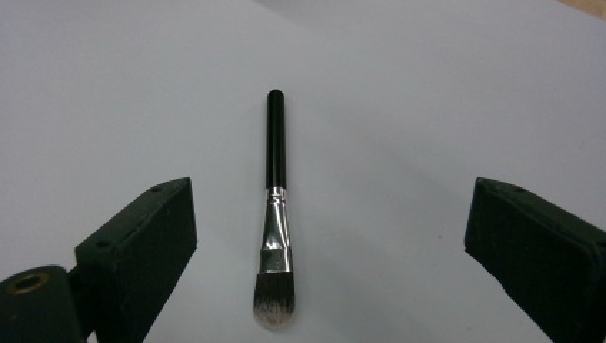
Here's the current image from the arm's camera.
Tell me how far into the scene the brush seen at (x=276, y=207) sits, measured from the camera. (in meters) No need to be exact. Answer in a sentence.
In this image, the depth of the brush seen at (x=276, y=207) is roughly 0.17 meters.
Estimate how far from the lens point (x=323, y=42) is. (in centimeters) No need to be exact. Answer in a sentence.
From the lens, point (x=323, y=42) is about 25 centimeters away.
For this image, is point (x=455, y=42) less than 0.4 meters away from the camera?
Yes.
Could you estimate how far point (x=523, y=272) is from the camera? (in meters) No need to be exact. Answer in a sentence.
Measured from the camera, point (x=523, y=272) is 0.08 meters away.
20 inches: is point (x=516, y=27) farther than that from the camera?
No.
